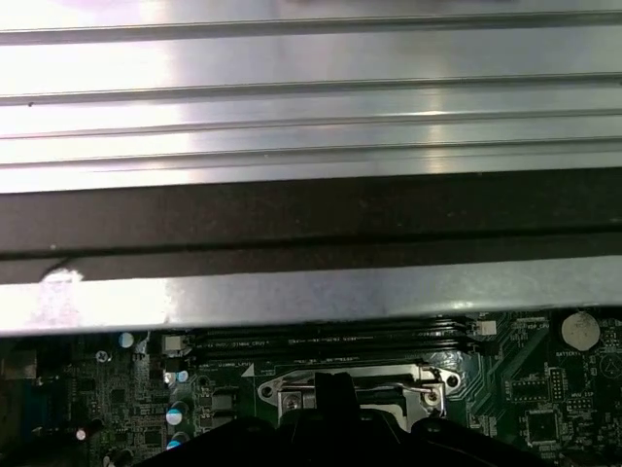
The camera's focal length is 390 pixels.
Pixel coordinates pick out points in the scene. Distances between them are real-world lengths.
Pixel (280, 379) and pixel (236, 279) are 15.7 cm apart.
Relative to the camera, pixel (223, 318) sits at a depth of 5.0 cm.
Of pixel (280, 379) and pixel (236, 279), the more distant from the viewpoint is pixel (280, 379).
